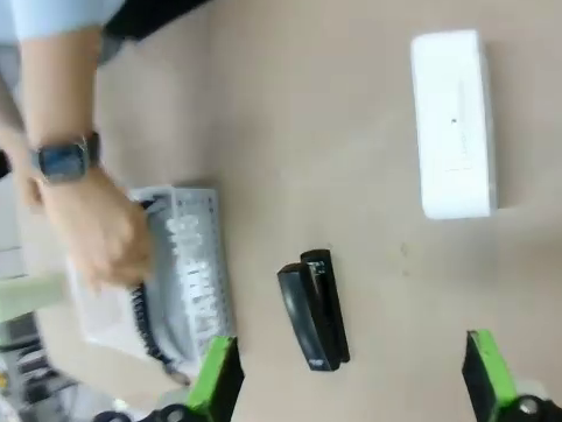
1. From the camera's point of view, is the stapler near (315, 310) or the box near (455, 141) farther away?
I think the stapler.
